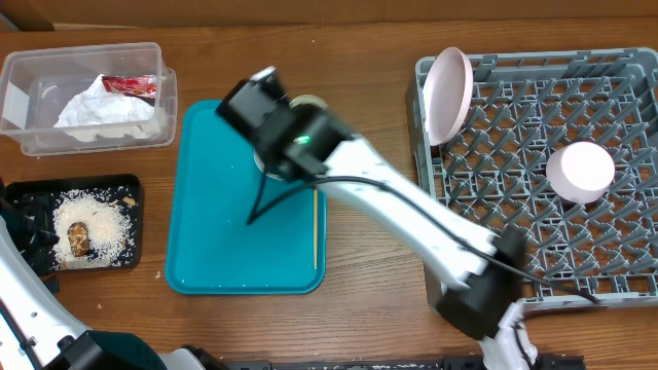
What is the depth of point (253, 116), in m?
0.54
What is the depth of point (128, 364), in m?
0.41
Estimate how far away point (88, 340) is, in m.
0.39
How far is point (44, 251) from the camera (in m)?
0.60
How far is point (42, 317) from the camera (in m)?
0.40
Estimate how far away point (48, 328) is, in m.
0.39
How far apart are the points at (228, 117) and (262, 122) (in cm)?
4.7
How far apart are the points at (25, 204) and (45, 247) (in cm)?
6.9
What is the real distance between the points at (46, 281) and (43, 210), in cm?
9.3
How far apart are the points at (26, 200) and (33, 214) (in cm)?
4.1
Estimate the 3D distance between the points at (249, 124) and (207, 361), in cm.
37.3
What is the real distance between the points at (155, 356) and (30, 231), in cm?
23.7
